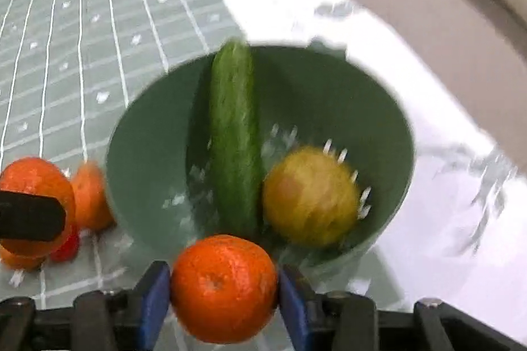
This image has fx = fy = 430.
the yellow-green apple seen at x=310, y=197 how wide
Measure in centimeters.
~6.5 centimeters
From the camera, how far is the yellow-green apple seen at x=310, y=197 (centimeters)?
~25.2 centimeters
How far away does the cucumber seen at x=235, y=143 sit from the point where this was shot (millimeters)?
~288 millimeters
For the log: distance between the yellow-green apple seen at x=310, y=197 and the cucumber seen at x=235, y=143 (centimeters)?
~6.7 centimeters
